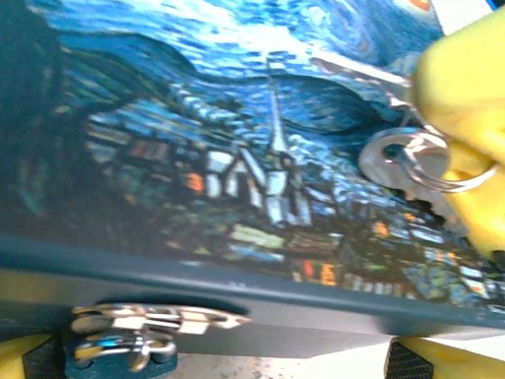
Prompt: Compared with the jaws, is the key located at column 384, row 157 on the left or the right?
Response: right

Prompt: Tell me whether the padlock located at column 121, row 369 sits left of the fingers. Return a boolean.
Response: true

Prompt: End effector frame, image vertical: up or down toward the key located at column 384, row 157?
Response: up

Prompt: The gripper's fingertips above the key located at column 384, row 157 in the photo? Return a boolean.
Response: false

